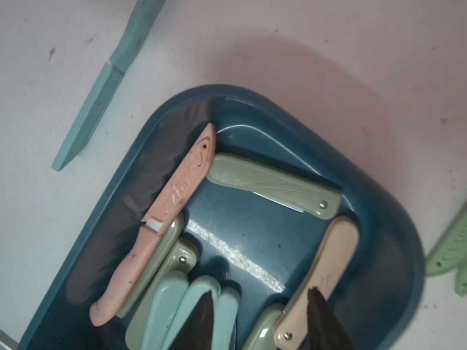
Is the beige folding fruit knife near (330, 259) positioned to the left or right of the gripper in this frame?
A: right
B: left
A
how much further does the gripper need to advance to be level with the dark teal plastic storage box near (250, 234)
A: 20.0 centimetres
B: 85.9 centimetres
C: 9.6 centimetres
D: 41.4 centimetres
C
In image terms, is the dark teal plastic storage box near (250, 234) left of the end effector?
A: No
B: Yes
B
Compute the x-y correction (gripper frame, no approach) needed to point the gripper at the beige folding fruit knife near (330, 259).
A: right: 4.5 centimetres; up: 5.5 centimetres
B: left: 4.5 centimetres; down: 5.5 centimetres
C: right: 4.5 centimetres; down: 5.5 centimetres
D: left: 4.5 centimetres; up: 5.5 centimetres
C
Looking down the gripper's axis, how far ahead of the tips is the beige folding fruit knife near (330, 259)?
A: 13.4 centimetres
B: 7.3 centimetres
B
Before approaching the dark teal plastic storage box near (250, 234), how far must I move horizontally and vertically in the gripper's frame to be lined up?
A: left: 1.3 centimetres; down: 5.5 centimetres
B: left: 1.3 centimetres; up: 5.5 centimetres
A
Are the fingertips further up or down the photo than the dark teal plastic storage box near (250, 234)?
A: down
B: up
A
